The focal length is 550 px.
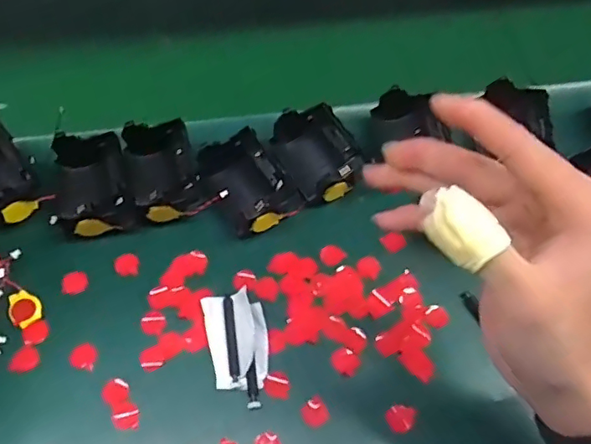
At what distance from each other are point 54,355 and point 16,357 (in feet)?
0.077

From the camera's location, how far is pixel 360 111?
1.494ft

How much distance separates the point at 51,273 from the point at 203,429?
150 millimetres

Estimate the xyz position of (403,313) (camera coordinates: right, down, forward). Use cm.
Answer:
(7.4, 6.3, 37.9)

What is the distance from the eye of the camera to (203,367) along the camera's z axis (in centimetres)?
34.9

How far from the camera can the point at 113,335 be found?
0.357 meters

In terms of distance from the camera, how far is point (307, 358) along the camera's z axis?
357mm

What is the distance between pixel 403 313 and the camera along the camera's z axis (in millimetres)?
379

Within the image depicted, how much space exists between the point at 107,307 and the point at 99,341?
0.024 m

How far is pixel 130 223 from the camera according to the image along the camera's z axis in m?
0.390

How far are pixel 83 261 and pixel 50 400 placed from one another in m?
0.095

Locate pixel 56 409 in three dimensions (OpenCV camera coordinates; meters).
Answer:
(-0.146, 0.115, 0.331)

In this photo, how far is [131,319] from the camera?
36.3cm

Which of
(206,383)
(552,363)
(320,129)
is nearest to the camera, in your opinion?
(552,363)

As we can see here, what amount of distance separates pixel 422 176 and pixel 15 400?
0.908 ft

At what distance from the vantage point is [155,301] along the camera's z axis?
37.0 centimetres

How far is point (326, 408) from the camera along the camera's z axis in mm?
340

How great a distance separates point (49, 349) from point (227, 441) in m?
0.129

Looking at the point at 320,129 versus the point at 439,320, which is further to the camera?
the point at 320,129

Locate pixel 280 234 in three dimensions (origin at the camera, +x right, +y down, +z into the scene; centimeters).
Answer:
(-1.1, 1.0, 40.7)

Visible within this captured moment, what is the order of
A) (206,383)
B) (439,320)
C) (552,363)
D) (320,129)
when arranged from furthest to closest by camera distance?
(320,129), (439,320), (206,383), (552,363)
